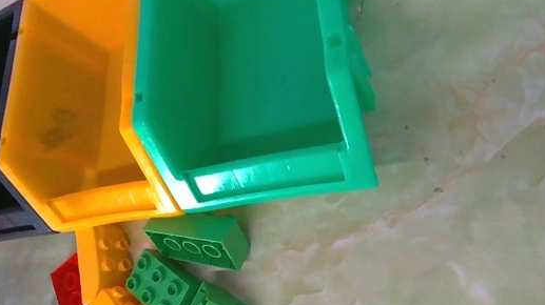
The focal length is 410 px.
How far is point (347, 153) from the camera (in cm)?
20.6
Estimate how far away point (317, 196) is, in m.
0.260
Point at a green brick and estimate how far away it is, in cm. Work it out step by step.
Pixel: (206, 239)
Edges: (144, 228), (248, 245)
Apparent size = sqrt((248 - 144)**2 + (245 - 228)**2) = 105 px
Actual size ~ 7.0 cm
Distance from the camera = focal length * actual size / apparent size = 410 * 7.0 / 105 = 27.3 cm
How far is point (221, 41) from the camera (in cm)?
31.2
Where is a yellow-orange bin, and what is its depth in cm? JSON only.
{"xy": [65, 155], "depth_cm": 31.3}
